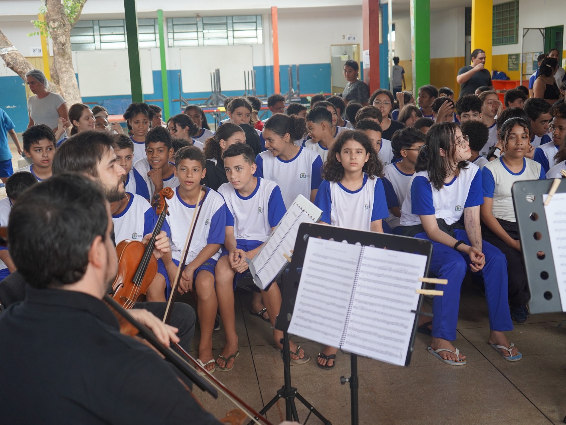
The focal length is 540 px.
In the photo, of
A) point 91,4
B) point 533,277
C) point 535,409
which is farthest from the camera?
point 91,4

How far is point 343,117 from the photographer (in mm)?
6378

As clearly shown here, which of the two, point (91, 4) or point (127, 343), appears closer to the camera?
point (127, 343)

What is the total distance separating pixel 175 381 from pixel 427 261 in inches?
38.0

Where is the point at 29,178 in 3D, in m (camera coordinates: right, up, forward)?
(-1.35, 0.18, 2.85)

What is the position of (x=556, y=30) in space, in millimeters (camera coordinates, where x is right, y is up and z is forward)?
(6127, 4064, 12156)

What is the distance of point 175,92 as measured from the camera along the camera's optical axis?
16020 mm

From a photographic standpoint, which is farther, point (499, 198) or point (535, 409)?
point (499, 198)

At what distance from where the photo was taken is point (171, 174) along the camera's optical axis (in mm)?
3849

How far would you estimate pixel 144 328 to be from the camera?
1.38 metres

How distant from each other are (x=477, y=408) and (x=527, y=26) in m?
13.0

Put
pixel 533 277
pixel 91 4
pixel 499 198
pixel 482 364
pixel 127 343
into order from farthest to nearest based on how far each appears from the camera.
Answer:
pixel 91 4, pixel 499 198, pixel 482 364, pixel 533 277, pixel 127 343

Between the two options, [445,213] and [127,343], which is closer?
[127,343]

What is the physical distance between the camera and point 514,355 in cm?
281

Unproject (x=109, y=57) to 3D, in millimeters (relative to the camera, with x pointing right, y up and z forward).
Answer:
(-4974, 4442, 15402)

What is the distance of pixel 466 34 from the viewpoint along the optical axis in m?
16.7

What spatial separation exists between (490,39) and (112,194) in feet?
40.3

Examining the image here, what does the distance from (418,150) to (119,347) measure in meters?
2.89

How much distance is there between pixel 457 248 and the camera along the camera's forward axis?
2.96m

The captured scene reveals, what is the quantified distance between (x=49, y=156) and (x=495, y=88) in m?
11.6

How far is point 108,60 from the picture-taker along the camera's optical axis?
50.5ft

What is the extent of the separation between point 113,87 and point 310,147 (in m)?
12.7

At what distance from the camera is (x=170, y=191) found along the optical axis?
2.71 meters
